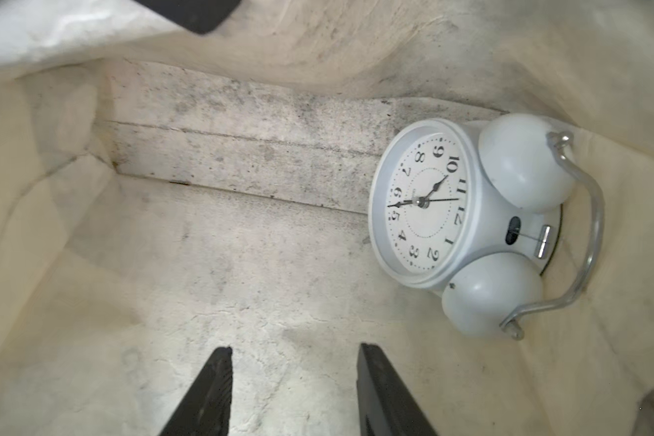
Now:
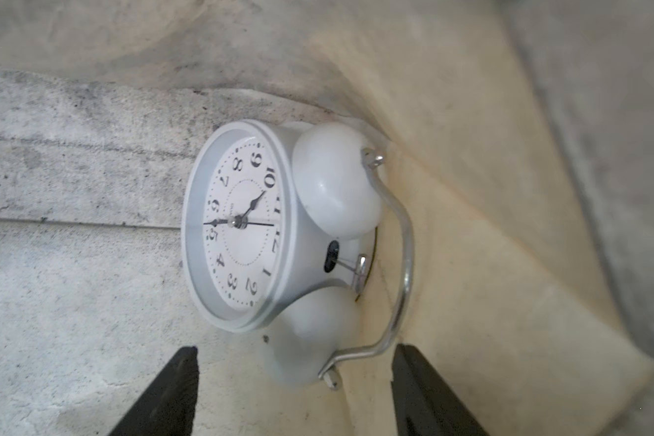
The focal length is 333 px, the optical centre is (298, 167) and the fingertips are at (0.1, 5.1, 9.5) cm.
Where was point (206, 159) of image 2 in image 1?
[391, 154]
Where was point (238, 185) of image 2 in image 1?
[420, 173]
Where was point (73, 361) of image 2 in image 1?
[290, 297]
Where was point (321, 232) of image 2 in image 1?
[505, 203]
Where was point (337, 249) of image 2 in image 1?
[519, 226]
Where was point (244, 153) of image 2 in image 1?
[426, 147]
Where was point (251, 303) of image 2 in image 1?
[432, 267]
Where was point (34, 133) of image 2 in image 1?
[273, 136]
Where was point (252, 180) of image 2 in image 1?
[434, 168]
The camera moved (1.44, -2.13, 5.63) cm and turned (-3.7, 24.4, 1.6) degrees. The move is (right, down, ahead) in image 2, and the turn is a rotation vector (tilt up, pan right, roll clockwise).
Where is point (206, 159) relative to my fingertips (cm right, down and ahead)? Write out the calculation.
Same point in image 1: (391, 154)
Lens distortion: small
With the camera's turn undone = (391, 154) rotated by (3.7, -24.4, -1.6) degrees = (246, 132)
Parallax in x = 246 − 206 = 40 px
Pixels from centre = 246 − 298 = -52 px
Depth = (focal length × move right − pixels from centre × move ahead) ÷ parallax = (333 × 1.44 − (-52) × 5.63) ÷ 40 = (479.52 − (-292.76)) ÷ 40 = 772.28 ÷ 40 = 19.3 cm
Right of the camera = (x − centre x) × depth ÷ focal length = (206 − 298) × 19.3 ÷ 333 = -5.3 cm
Down from the camera = (y − centre y) × depth ÷ focal length = (159 − 167) × 19.3 ÷ 333 = -0.5 cm
From the fingertips = (right, down, depth) − fingertips = (-5.3, -0.5, 19.3) − (0.1, 5.1, 9.5) = (-5.4, -5.6, 9.8) cm
If I closed now, would that point be between the fingertips? no
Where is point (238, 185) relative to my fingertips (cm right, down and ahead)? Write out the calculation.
Same point in image 1: (420, 173)
Lens distortion: small
With the camera's turn undone = (420, 173) rotated by (3.7, -24.4, -1.6) degrees = (273, 150)
Parallax in x = 273 − 238 = 35 px
Pixels from centre = 273 − 298 = -25 px
Depth = (focal length × move right − pixels from centre × move ahead) ÷ parallax = (333 × 1.44 − (-25) × 5.63) ÷ 35 = (479.52 − (-140.75)) ÷ 35 = 620.27 ÷ 35 = 17.7 cm
Right of the camera = (x − centre x) × depth ÷ focal length = (238 − 298) × 17.7 ÷ 333 = -3.2 cm
Down from the camera = (y − centre y) × depth ÷ focal length = (185 − 167) × 17.7 ÷ 333 = 1.0 cm
From the fingertips = (right, down, depth) − fingertips = (-3.2, 1.0, 17.7) − (0.1, 5.1, 9.5) = (-3.3, -4.1, 8.2) cm
If I closed now, would that point be between the fingertips? no
